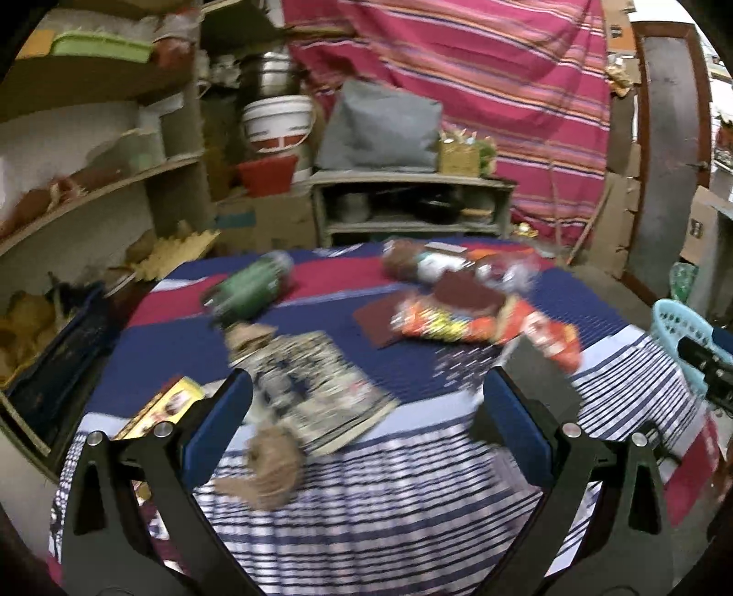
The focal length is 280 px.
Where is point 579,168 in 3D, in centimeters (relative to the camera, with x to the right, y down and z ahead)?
(128.3, -74.4, 122.2)

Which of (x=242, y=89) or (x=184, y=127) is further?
(x=242, y=89)

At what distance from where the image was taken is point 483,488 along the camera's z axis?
152 millimetres

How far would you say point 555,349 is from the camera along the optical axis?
0.227m

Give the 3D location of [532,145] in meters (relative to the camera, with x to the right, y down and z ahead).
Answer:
(0.910, -0.802, 1.205)

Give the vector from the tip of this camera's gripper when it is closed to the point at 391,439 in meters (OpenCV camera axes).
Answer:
(0.019, 0.079, 0.066)

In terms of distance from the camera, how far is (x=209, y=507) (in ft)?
0.445

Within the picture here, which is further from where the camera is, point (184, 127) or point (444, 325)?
point (184, 127)

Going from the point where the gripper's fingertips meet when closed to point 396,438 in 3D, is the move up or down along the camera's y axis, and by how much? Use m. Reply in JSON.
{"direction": "down", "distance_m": 0.078}

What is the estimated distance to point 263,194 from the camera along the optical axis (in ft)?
2.891

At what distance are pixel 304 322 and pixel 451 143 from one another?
894 millimetres

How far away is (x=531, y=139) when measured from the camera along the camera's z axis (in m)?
1.182

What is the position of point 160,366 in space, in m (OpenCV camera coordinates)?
(-0.237, 0.085, 0.253)

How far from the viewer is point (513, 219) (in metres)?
1.377

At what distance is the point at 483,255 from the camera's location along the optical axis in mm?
325

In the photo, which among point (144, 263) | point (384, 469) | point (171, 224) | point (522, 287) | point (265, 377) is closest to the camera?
point (384, 469)

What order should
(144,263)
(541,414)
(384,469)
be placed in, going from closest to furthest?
1. (541,414)
2. (384,469)
3. (144,263)

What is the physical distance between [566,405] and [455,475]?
9.2cm

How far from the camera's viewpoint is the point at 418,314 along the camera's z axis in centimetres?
28.4

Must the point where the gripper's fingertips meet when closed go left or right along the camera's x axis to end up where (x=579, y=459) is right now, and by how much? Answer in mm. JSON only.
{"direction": "right", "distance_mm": 54}

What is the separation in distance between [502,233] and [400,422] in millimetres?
1026

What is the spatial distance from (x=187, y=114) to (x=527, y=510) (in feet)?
3.573

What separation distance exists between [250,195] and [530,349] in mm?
956

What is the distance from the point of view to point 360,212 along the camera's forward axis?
106.9cm

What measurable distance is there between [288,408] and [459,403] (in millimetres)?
141

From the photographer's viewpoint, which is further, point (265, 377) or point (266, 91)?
point (266, 91)

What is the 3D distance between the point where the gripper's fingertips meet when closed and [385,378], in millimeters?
129
